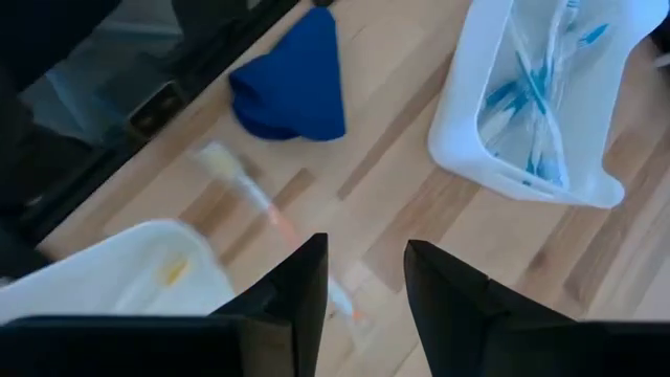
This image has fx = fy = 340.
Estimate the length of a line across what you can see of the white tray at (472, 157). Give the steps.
Real span ≈ 14.3 cm
Edges: (451, 64), (615, 105)
Apparent span = √((615 - 451)² + (105 - 64)²) = 169 px
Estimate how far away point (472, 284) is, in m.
0.071
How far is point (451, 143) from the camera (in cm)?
26.1
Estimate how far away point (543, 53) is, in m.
0.297
